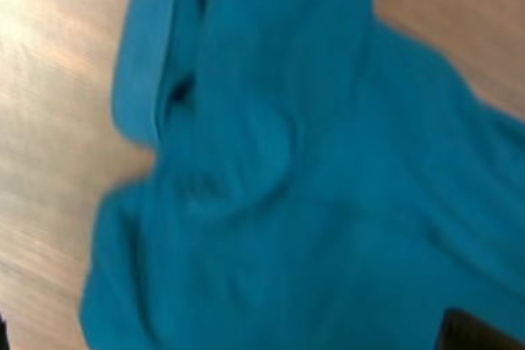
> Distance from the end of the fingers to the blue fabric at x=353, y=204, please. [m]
0.290 meters
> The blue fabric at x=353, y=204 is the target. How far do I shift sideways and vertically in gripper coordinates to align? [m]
0.106 meters to the right / 0.113 meters down
